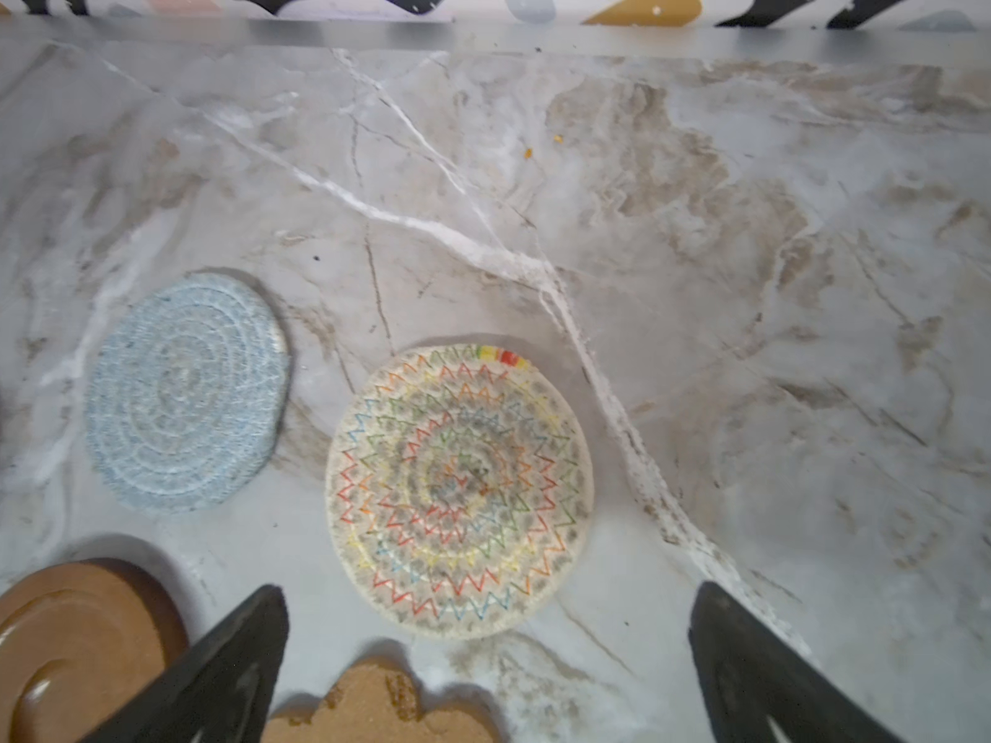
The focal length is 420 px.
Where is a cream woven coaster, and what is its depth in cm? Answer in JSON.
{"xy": [459, 493], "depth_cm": 16.5}
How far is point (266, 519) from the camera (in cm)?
17.8
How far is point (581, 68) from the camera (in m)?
0.206
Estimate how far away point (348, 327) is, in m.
0.193
